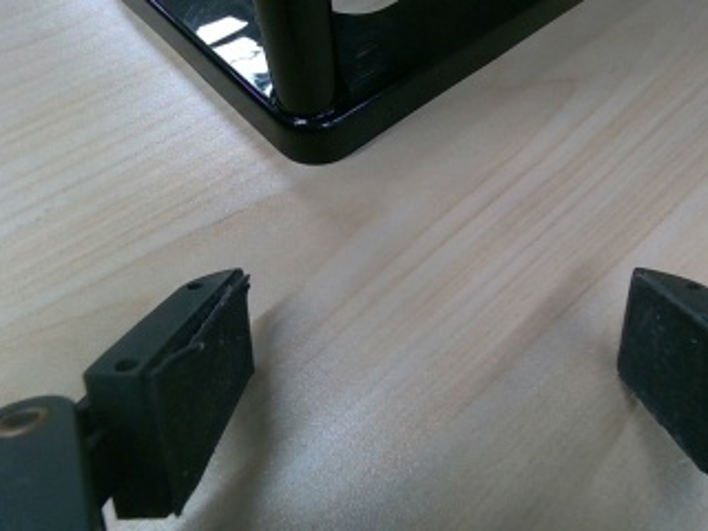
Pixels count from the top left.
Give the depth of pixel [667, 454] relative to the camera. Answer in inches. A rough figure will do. 4 inches.
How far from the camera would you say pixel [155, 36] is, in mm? Roughly 159 millimetres from the viewpoint.
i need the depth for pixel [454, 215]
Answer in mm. Maybe 120 millimetres.
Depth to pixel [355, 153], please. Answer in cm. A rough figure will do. Its depth is about 13 centimetres.
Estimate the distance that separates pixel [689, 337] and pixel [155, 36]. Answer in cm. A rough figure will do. They're about 17 centimetres apart.
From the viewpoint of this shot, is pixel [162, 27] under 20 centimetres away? Yes
